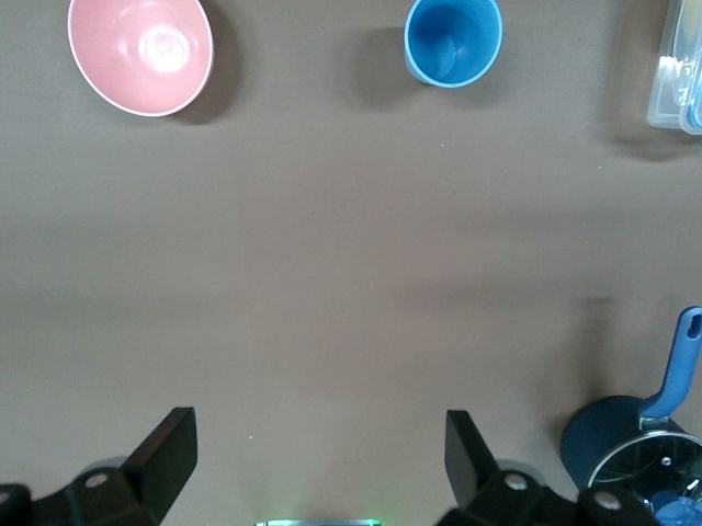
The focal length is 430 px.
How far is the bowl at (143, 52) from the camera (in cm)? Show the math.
Physical size ≈ 13.7 cm
Edge pixels: (75, 58), (213, 58)
Size in pixels = 213 - 75 = 138 px
Depth = focal length × physical size / size in pixels = 430 × 13.7 / 138 = 42.7 cm
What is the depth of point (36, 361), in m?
0.566
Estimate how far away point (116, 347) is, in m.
0.561
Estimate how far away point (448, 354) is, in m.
0.571
